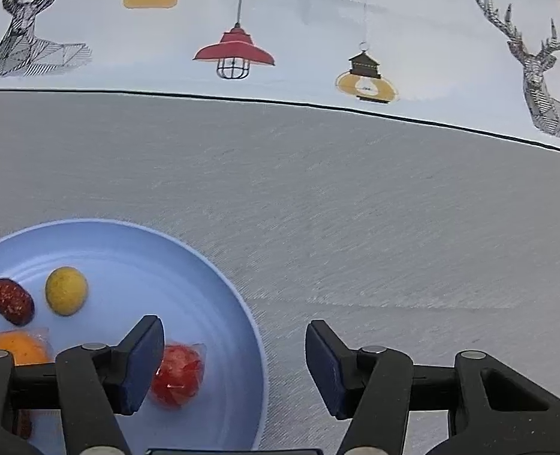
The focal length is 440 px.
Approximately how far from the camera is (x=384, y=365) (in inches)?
3.73

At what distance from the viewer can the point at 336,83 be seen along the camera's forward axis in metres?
0.44

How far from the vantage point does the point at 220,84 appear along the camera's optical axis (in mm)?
417

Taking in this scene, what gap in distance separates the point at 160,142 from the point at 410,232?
209 millimetres

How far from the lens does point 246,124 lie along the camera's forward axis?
385 millimetres

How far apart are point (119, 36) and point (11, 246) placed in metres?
0.29

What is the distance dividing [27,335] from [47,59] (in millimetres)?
343

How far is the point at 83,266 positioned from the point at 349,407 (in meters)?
0.21

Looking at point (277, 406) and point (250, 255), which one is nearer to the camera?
point (277, 406)

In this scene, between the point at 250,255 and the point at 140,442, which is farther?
the point at 250,255

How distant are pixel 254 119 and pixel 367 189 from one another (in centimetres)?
12.0

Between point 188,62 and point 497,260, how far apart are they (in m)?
0.34

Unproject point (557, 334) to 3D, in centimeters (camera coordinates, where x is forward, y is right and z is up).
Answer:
(27.9, 20.6, -7.8)

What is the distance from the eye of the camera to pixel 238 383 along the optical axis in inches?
8.61

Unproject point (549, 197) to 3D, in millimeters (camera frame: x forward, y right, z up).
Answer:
(383, 265, 28)

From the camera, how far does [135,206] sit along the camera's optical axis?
1.005 feet

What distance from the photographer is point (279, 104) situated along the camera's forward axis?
16.19 inches

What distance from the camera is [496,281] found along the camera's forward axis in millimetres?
304

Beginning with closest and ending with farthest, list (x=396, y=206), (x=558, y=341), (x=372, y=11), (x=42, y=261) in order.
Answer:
(x=42, y=261) → (x=558, y=341) → (x=396, y=206) → (x=372, y=11)

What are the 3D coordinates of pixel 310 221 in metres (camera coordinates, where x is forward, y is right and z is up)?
(0.319, 0.022, 0.004)

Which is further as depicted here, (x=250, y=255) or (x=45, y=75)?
(x=45, y=75)

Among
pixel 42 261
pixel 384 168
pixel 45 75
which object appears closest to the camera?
pixel 42 261

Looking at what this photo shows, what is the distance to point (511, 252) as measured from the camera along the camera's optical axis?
1.073 ft
